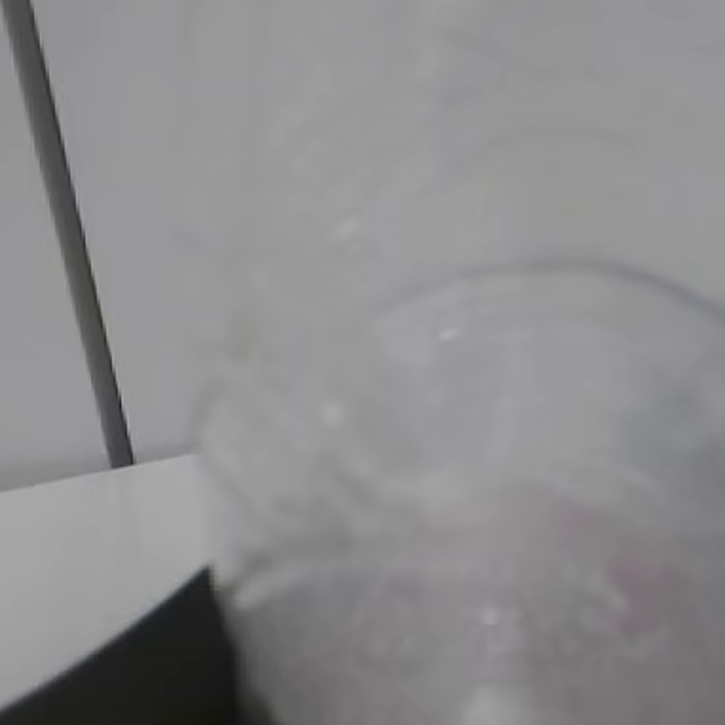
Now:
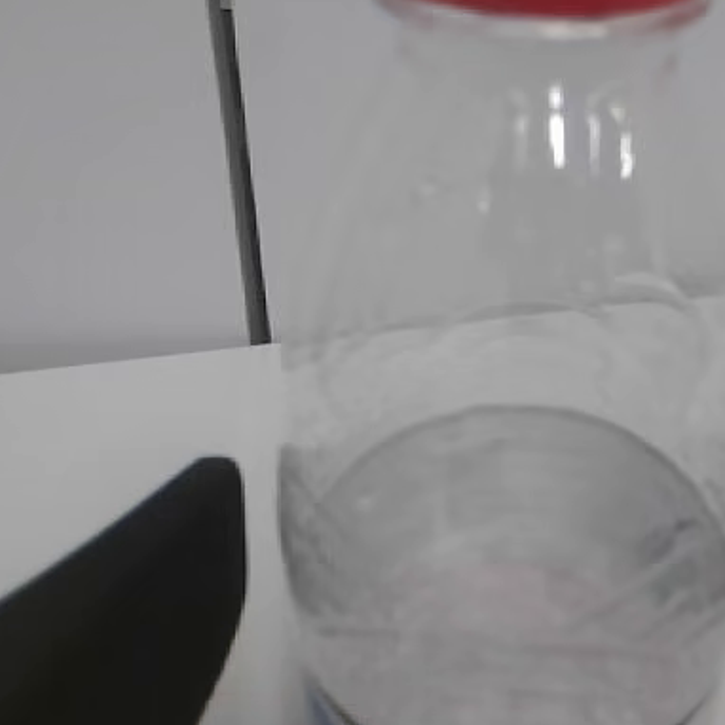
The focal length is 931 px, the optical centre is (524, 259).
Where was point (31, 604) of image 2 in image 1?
on the gripper
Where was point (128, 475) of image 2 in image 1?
out of view
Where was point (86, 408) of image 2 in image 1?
out of view
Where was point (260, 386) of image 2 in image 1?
[116, 521]
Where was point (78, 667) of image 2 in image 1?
on the gripper
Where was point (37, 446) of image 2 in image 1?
out of view
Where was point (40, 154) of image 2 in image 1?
out of view
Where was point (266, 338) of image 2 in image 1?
[127, 459]
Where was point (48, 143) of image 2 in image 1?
out of view
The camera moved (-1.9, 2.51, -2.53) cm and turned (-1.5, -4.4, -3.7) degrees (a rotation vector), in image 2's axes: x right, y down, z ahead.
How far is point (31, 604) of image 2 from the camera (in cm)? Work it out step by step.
Match in image 1: it moves with the camera, so can't triangulate
Depth by eye ≈ 7.7 cm
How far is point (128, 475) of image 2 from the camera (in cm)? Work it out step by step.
Match in image 1: out of view, so can't triangulate
Depth by eye ≈ 32.5 cm
